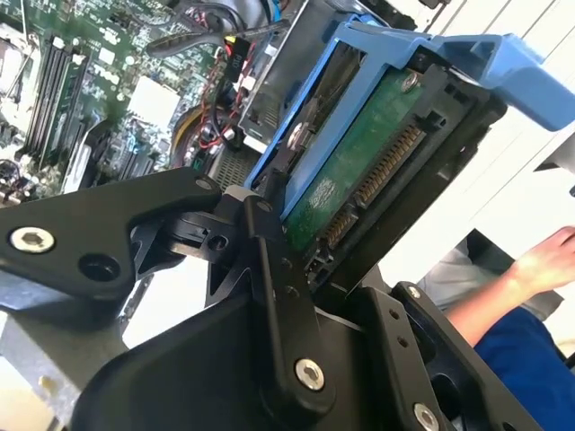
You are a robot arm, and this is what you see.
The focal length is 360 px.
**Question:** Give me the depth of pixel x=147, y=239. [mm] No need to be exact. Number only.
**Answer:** 99

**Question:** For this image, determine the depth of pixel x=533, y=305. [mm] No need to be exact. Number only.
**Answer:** 921

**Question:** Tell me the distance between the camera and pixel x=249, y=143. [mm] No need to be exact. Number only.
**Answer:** 271

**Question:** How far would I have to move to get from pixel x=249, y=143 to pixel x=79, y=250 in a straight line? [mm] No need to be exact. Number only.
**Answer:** 212

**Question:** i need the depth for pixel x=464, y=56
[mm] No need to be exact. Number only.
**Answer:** 84

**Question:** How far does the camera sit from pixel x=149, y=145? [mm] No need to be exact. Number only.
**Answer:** 413

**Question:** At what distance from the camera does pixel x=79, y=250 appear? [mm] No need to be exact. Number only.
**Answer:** 68

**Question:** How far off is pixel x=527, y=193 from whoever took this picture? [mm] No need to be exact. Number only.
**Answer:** 581

